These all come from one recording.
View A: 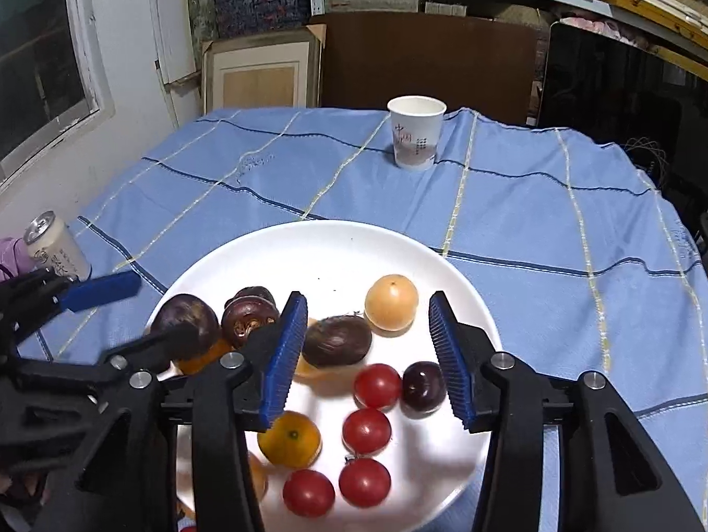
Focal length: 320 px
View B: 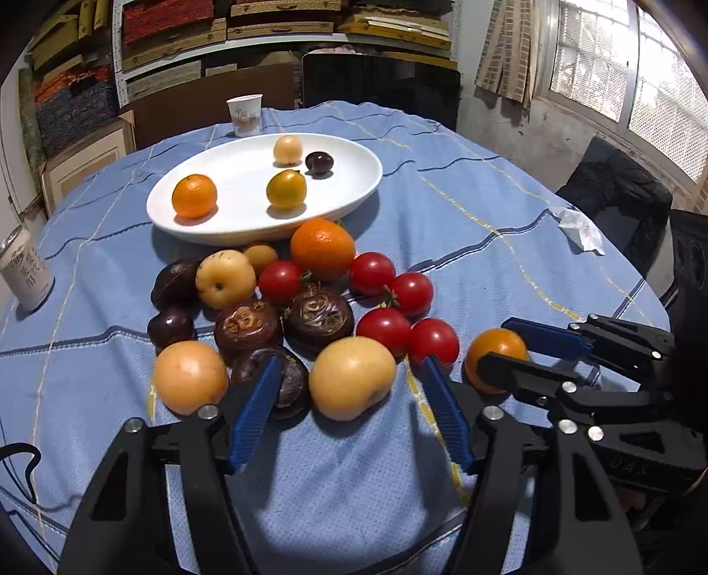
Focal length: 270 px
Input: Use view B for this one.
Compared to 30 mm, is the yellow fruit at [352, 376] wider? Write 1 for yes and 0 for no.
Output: 1
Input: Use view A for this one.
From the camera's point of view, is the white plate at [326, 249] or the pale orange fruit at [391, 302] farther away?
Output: I'd go with the white plate.
